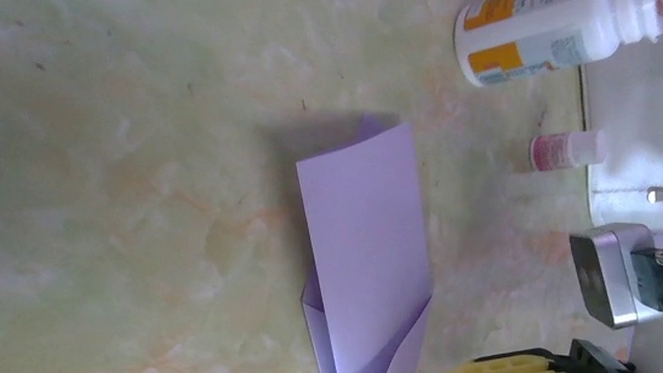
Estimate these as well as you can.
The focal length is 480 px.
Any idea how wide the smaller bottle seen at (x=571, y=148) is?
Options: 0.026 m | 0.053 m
0.026 m
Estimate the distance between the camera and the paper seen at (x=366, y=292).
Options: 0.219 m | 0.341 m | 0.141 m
0.219 m
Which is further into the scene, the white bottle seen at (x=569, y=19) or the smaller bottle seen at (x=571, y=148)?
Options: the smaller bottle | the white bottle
the smaller bottle
